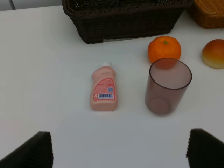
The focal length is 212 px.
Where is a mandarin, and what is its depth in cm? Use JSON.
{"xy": [164, 49], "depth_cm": 45.8}
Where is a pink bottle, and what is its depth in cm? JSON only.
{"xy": [104, 91], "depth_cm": 41.0}
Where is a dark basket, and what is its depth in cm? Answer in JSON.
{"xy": [129, 29], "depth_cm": 51.4}
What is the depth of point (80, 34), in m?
0.518
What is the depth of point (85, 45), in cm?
52.8
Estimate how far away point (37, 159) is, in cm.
10.2
